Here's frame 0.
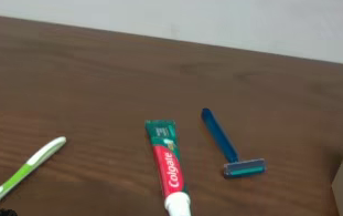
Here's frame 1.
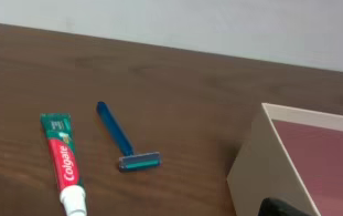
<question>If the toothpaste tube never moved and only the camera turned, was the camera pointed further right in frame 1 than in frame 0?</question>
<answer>yes</answer>
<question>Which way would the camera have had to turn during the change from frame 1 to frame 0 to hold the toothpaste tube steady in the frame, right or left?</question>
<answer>right</answer>
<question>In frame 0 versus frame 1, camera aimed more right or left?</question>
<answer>left</answer>
